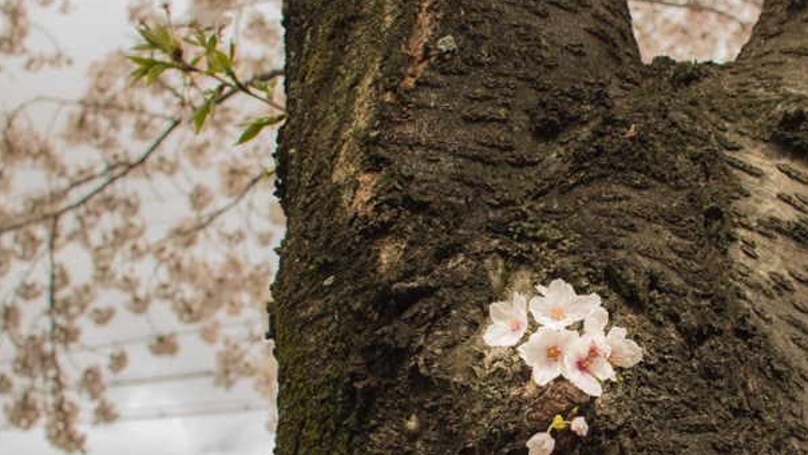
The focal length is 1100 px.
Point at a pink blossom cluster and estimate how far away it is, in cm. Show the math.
Position in the image: (562, 347)
Edges: (538, 285), (586, 432)
Size in pixels = √((586 − 538)² + (432 − 285)²) = 155 px
Actual size ≈ 7.6 cm
Distance = focal length × actual size / size in pixels = 1100 × 7.6 / 155 = 53.9 cm
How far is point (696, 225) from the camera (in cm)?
56.9
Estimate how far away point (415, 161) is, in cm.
56.9
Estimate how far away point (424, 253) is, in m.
0.56
